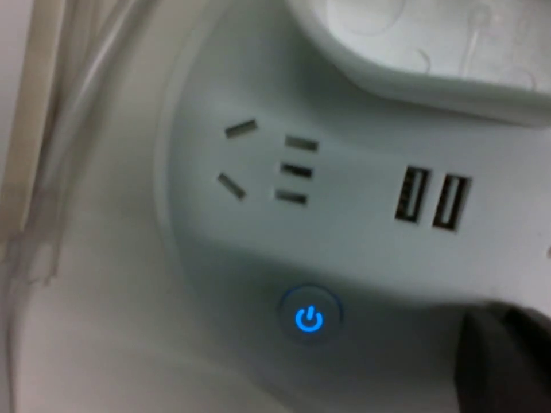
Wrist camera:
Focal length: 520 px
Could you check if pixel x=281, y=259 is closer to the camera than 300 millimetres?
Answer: yes
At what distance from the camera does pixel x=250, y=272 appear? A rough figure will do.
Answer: about 140 millimetres
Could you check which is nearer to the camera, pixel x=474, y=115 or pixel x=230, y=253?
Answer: pixel x=474, y=115
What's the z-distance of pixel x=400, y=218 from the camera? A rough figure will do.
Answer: about 129 millimetres
